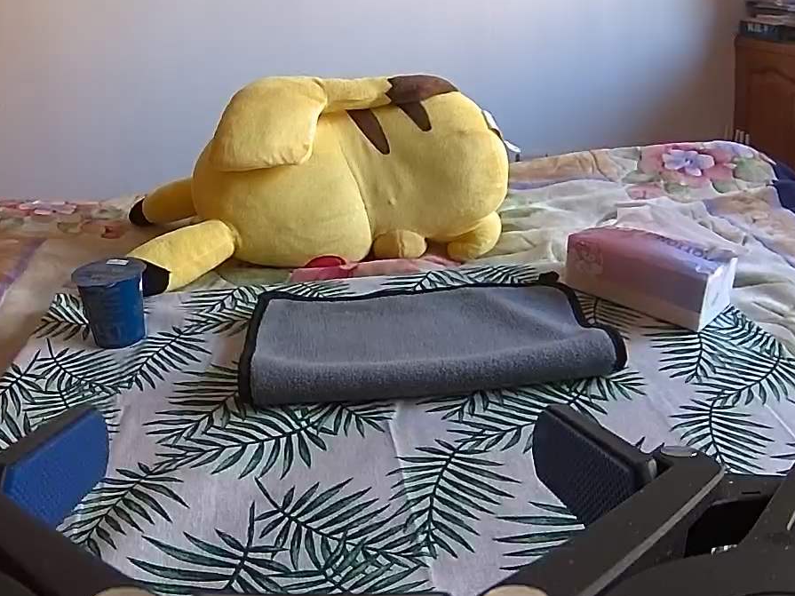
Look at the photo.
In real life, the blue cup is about 76 millimeters long.
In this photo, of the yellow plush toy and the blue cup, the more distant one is the yellow plush toy.
